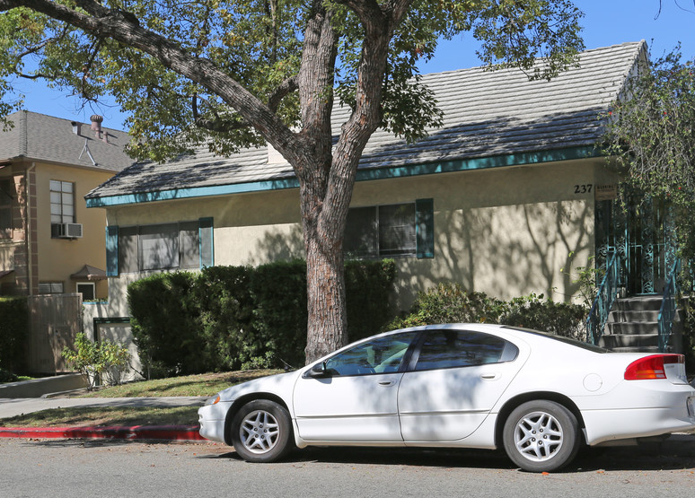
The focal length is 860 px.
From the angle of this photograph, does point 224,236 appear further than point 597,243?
Yes

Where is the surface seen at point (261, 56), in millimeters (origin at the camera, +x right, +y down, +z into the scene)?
(-1686, -3786, 17098)

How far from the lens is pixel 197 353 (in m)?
18.0

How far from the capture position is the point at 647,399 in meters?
7.59

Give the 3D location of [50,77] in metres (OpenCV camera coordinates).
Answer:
(-6.99, -4.04, 20.62)

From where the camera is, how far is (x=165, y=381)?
55.9ft

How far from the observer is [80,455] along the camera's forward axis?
10.2 metres

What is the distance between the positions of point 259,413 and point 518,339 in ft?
9.35

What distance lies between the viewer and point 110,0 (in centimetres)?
1652

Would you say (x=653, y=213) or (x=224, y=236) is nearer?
(x=653, y=213)

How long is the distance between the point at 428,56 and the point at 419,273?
4872 millimetres

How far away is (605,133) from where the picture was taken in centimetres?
1457

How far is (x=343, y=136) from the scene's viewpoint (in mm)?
11605

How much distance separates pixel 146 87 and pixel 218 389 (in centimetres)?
679

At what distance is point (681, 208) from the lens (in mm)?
14017

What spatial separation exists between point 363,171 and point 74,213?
14323mm

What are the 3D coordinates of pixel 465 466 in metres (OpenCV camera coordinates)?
(1.19, 2.18, 8.60)

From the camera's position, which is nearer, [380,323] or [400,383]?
[400,383]

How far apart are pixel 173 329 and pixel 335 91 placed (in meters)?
6.93

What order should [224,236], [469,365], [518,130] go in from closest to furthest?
[469,365] < [518,130] < [224,236]

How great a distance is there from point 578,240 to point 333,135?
248 inches

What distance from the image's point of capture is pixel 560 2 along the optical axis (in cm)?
1479

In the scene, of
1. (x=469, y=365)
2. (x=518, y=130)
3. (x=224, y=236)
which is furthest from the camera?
(x=224, y=236)
